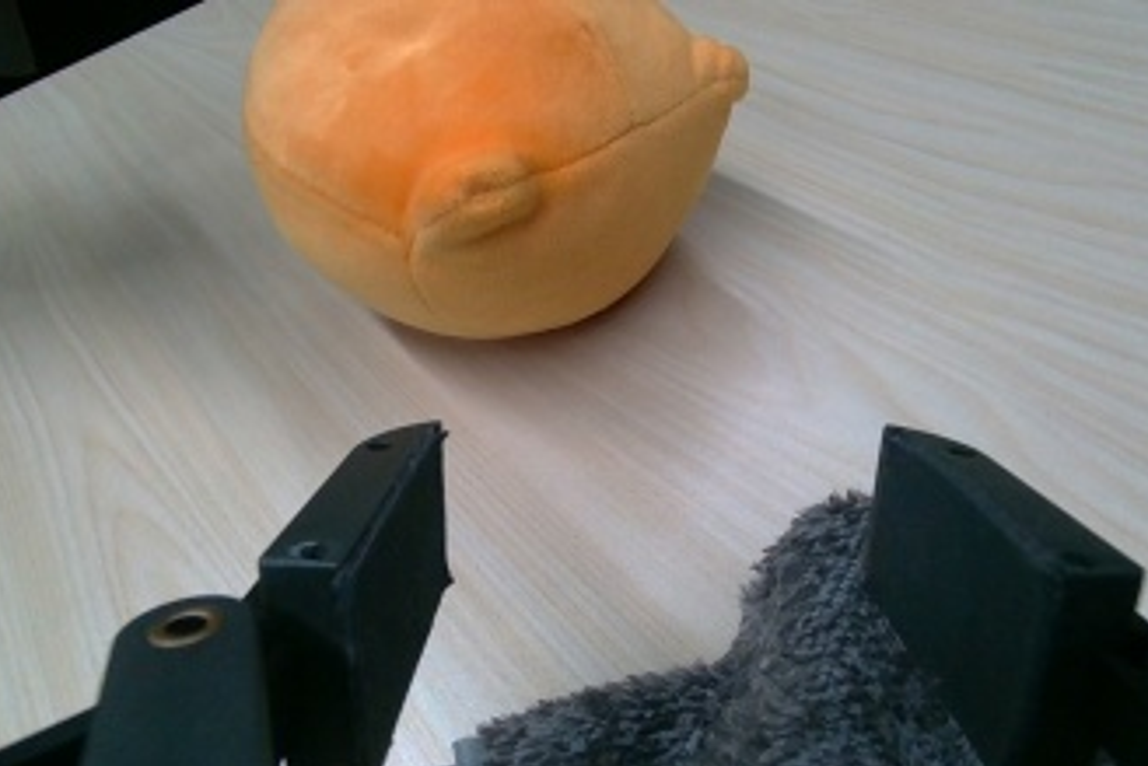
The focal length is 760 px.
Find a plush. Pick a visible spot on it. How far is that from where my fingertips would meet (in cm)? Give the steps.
Where the fingertips would meet: pixel (643, 463), depth ≈ 11.2 cm
Plush: pixel (484, 134), depth ≈ 17.3 cm
Forward = object depth − fingertip depth = 17.3 − 11.2 = 6.1 cm
Right of the fingertips ≈ -3.1 cm
Down from the fingertips ≈ -7.2 cm
Distance = √(forward² + right² + down²) = √(6.1² + (-3.1)² + (-7.2)²) = 9.9 cm
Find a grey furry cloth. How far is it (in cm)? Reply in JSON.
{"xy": [782, 743], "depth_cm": 11.8}
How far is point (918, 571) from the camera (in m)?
0.088
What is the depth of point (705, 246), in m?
0.261
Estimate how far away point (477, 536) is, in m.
0.205
